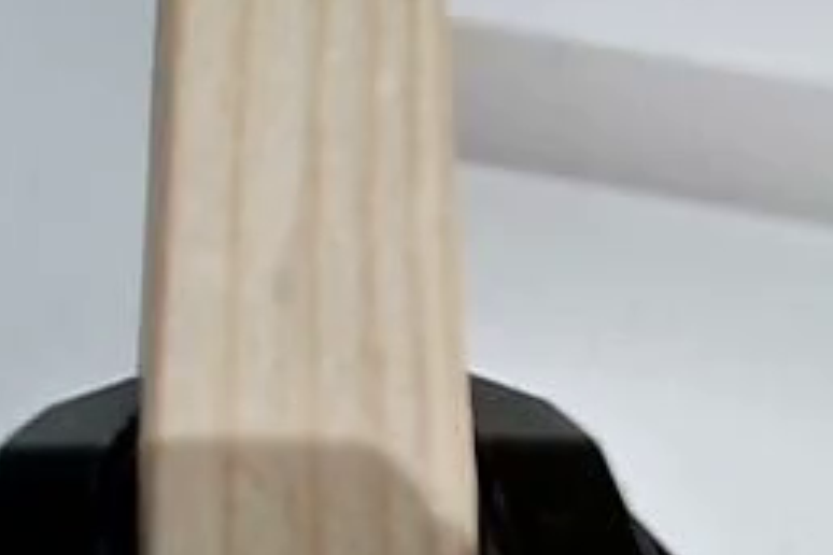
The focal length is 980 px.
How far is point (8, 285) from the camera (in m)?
0.123
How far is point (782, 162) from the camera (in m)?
0.137
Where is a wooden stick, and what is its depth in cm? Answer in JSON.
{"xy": [308, 517], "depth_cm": 6.9}
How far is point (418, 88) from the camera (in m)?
0.083
